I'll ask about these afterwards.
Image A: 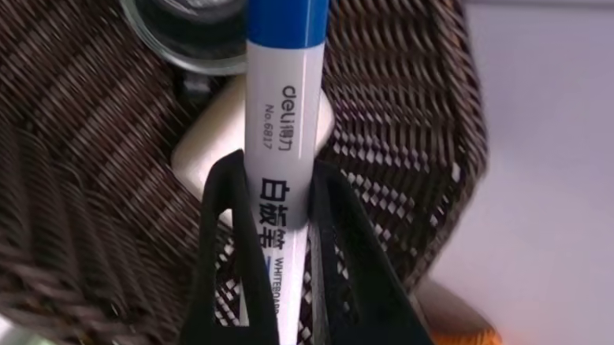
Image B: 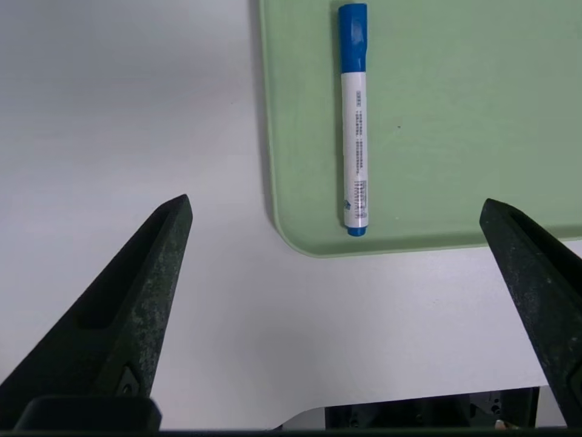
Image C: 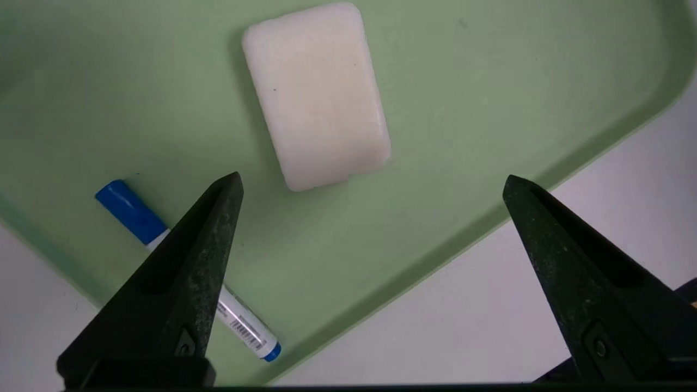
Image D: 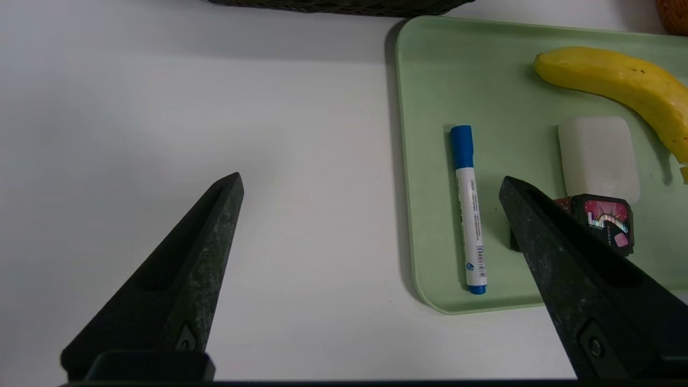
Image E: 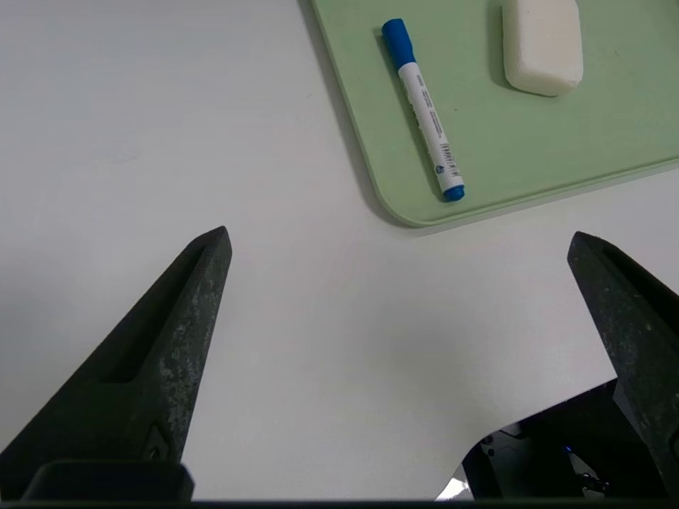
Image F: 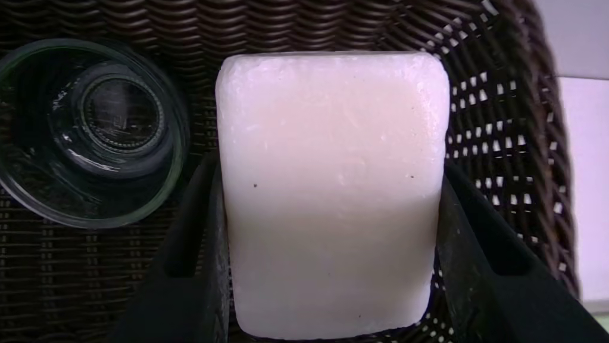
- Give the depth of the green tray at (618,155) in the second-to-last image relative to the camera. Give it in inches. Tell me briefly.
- Around 14.5in.
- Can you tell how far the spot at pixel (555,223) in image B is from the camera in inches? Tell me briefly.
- Depth: 11.3in.
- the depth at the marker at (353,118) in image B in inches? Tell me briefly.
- 9.6in, roughly.
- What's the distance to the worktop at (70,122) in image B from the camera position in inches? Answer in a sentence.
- It's roughly 10.0in from the lens.
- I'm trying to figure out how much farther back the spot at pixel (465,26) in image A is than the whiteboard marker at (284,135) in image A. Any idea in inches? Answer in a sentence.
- That's about 4.8in.
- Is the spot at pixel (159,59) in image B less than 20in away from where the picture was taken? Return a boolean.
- True
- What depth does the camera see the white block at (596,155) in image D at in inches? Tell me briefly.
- 12.2in from the camera.
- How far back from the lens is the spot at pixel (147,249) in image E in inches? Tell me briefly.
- About 11.1in from the camera.
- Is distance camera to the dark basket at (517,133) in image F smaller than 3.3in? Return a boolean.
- False
